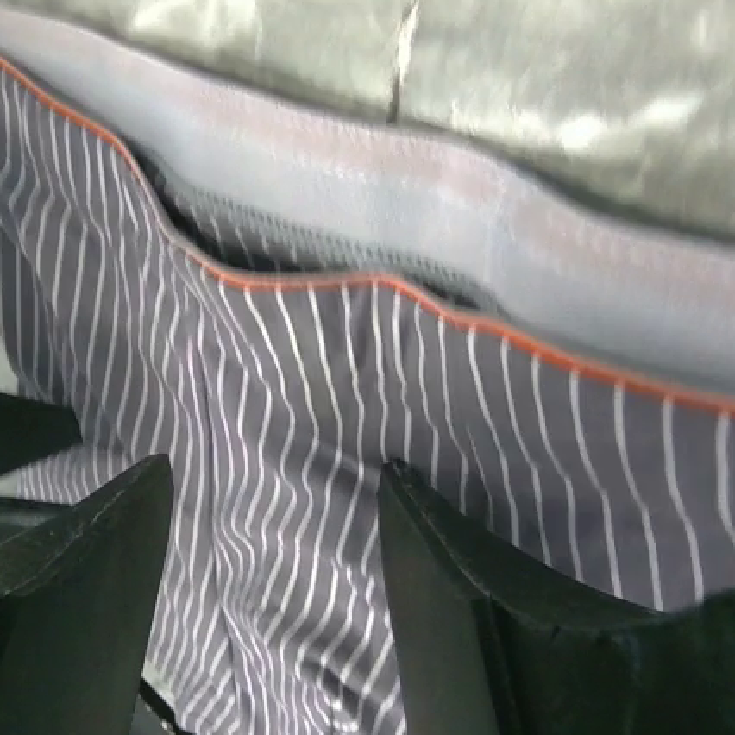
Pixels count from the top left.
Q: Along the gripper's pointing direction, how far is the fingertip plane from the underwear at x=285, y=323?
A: Still 1.9 centimetres.
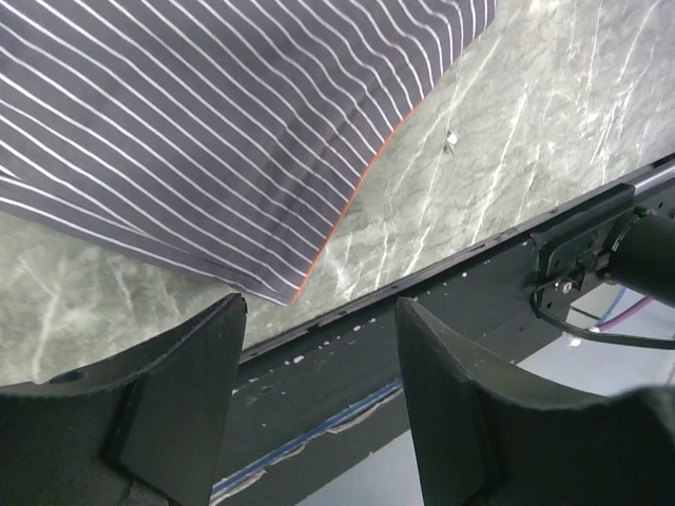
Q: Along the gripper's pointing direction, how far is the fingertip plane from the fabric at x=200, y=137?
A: Still 5.0 centimetres.
